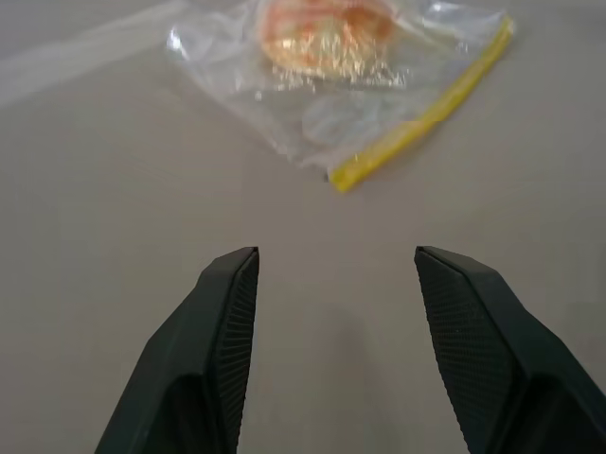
Checking the spot at (276, 48) against the spot at (450, 113), the one with less depth is the spot at (450, 113).
When the spot at (340, 34) and the spot at (308, 109) are compared by camera distance, the farther is the spot at (340, 34).
Of the spot at (454, 346) and the spot at (383, 16), the more distant from the viewpoint is the spot at (383, 16).
